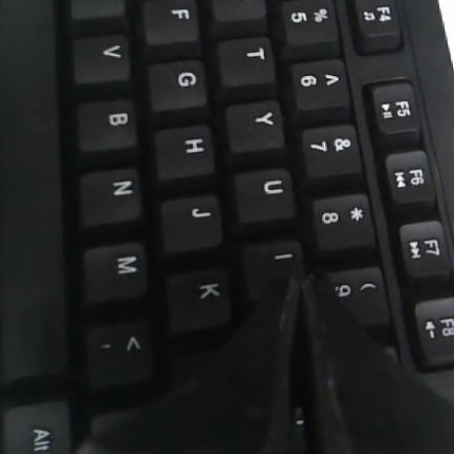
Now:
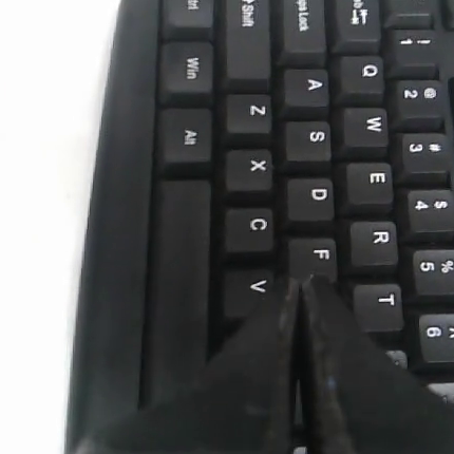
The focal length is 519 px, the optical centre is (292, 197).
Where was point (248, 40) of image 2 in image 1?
out of view
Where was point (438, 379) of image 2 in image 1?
[313, 129]
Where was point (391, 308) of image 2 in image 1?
[259, 63]
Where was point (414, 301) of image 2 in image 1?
[286, 57]
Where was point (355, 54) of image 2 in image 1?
out of view
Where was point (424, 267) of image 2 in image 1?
[295, 19]
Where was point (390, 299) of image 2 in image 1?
[257, 54]
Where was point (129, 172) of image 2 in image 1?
out of view
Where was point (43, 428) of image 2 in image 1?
out of view
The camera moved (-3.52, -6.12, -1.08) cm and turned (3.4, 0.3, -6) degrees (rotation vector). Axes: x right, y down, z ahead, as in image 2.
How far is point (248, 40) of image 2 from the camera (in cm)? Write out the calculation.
Match in image 1: out of view, so can't triangulate
Depth by eye ≈ 17.4 cm
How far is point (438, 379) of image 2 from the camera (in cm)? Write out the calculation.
Match in image 1: (313, 129)
Lens distortion: small
With the camera's turn undone = (313, 129) rotated by (-3.4, -0.3, 6) degrees = (316, 162)
Disparity in y = 162 − 379 = -217 px
Pixels from centre = 162 − 197 = -35 px
Depth = (focal length × move down − pixels from centre × move ahead) ÷ disparity = (519 × (-6.12) − (-35) × (-1.08)) ÷ (-217) = (-3176.28 − 37.8) ÷ (-217) = -3214.08 ÷ (-217) = 14.8 cm
